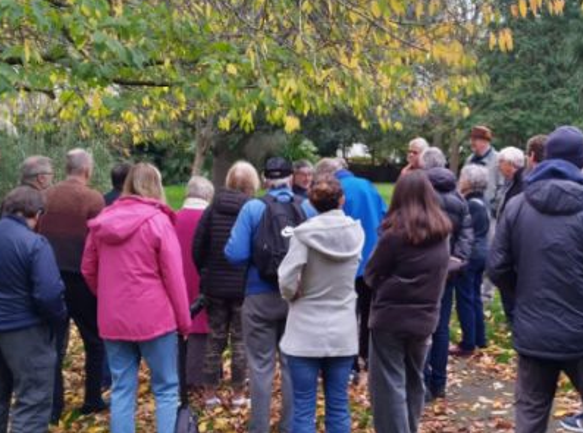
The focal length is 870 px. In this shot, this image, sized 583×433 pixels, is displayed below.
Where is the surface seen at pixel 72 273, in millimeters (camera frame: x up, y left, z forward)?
(-442, 1676, 6884)

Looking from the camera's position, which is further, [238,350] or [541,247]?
[238,350]

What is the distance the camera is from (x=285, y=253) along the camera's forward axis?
6.03 metres

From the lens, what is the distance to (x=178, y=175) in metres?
37.2

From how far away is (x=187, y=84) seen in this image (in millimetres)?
8066

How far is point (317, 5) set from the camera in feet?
26.8

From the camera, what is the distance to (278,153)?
2834 cm

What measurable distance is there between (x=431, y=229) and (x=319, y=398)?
2.80m

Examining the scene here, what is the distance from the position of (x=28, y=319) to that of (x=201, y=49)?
353 centimetres

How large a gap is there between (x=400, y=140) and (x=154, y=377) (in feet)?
116

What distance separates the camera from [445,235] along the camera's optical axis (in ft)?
17.9

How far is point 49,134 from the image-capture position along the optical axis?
17722 millimetres

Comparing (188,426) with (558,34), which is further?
(558,34)

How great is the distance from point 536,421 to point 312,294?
153 cm

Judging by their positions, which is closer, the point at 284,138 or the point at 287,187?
the point at 287,187

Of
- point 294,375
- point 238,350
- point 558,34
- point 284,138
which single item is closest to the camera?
point 294,375

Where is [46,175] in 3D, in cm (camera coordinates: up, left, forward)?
(29, 174, 641)

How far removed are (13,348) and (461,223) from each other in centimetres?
376

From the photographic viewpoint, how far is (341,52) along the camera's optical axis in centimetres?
861

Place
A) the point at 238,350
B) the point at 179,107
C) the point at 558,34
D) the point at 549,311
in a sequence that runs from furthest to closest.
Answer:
the point at 558,34
the point at 179,107
the point at 238,350
the point at 549,311

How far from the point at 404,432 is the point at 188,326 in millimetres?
1568

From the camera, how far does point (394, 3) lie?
662cm

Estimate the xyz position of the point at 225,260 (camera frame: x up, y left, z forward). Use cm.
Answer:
(-34, 51, 683)
